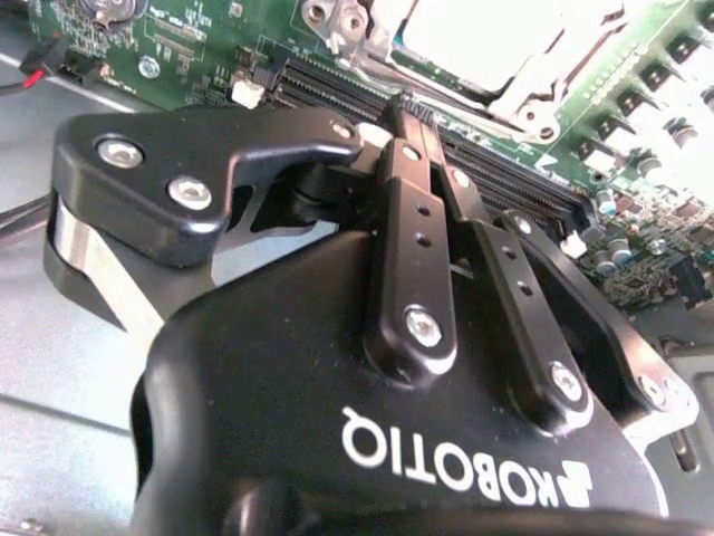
| depth to the metal cpu cover at (558, 77) | 0.147 m |
| depth to the pale silvery cpu at (481, 35) | 0.137 m |
| depth to the surface at (422, 346) | 0.061 m |
| depth to the surface at (357, 353) | 0.062 m |
| depth to the surface at (589, 174) | 0.178 m |
| depth to the surface at (358, 193) | 0.106 m |
| measured depth of the surface at (42, 117) | 0.158 m |
| distance camera to the surface at (169, 38) | 0.160 m |
